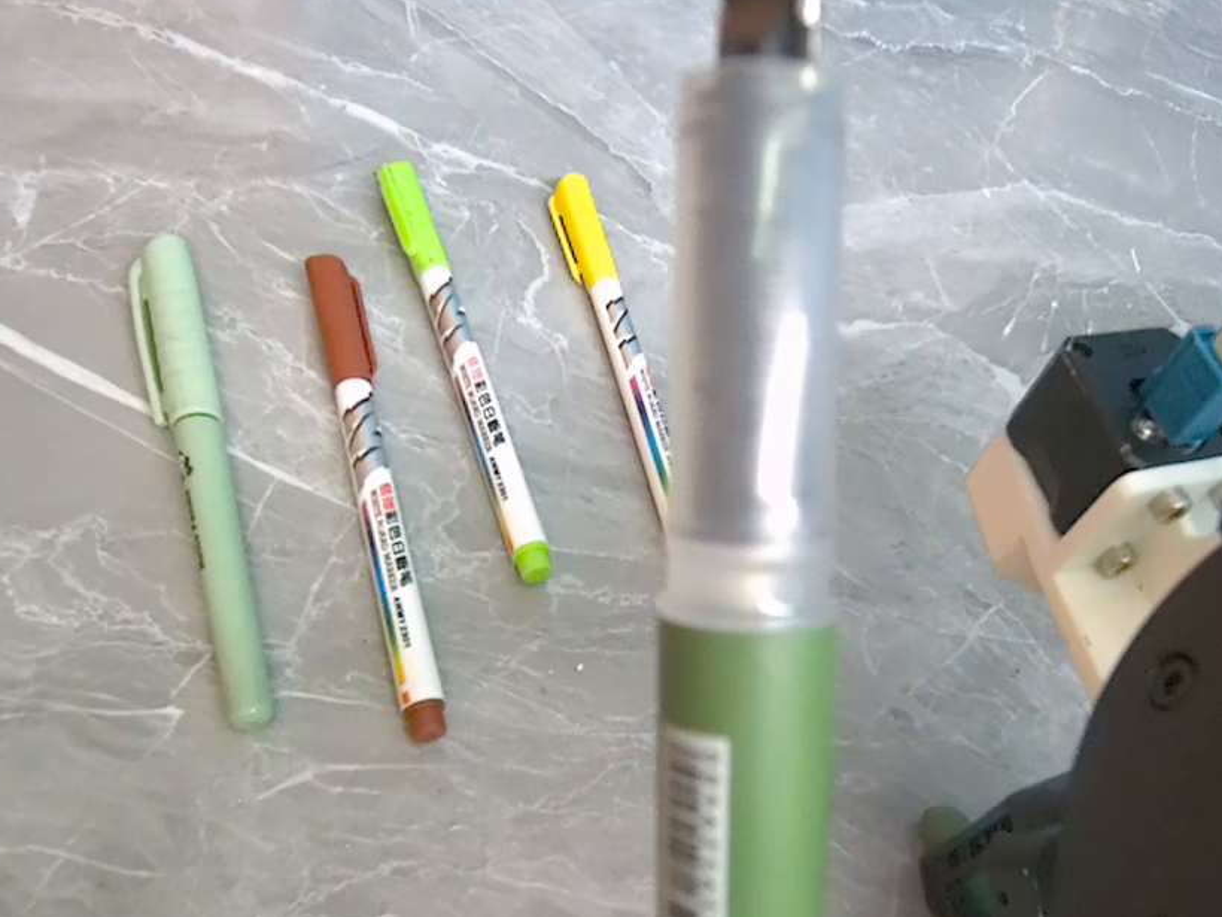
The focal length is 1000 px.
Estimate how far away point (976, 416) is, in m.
0.359
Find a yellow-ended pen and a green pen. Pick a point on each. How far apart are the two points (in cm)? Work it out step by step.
Yellow-ended pen: at (578, 227), depth: about 33.1 cm
Green pen: at (161, 284), depth: about 27.4 cm
Difference in the image plane: about 11.0 cm
Depth difference = 33.1 - 27.4 = 5.7 cm
Straight-line distance = sqrt(difference in the image plane^2 + depth difference^2) = sqrt(11.0^2 + 5.7^2) = 12.4 cm
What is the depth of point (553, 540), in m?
0.288
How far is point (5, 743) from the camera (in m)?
0.226
